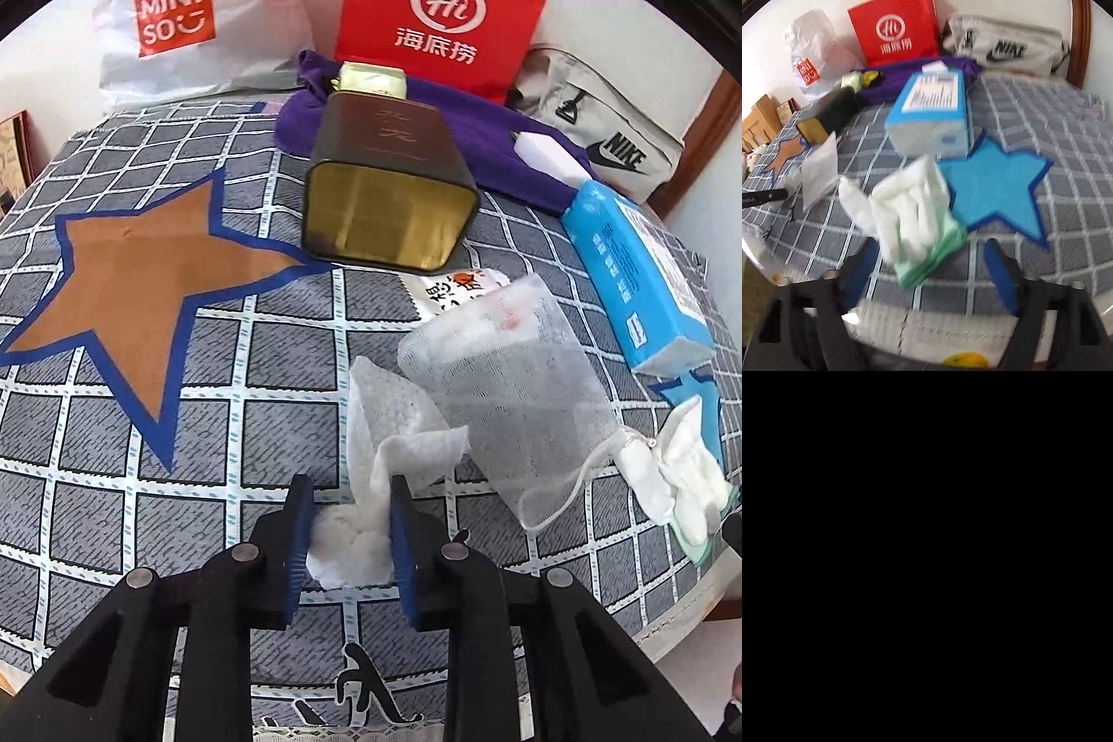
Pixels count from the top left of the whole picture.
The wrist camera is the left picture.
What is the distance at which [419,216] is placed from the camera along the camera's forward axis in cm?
15.4

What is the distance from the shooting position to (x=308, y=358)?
0.147 metres

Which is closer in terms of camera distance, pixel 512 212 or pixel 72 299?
pixel 72 299

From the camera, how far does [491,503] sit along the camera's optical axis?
0.447 feet

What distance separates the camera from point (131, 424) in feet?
0.384

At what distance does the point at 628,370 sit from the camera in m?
0.201

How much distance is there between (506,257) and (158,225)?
0.219 m

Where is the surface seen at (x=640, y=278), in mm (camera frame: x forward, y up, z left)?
(186, 67, -188)

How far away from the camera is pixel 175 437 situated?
120 millimetres

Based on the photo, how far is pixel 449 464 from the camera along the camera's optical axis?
5.10 inches

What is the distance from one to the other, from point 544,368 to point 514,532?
0.077 m

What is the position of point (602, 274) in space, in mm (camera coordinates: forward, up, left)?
(225, 78, -181)

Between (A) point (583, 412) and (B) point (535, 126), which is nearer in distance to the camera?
(A) point (583, 412)

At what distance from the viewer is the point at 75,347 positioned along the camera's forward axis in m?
0.124

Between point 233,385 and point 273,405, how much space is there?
1.8cm

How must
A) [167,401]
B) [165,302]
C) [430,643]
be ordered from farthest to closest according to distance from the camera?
[165,302] > [167,401] > [430,643]

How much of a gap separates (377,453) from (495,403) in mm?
68
